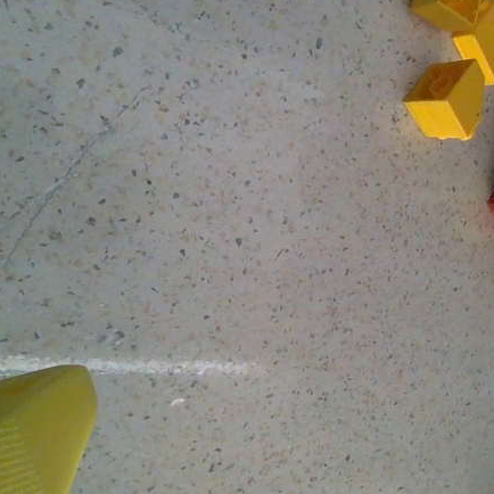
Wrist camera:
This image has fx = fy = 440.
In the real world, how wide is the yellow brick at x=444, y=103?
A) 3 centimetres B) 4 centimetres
B
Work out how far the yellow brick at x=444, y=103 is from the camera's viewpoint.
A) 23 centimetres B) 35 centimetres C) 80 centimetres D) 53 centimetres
A
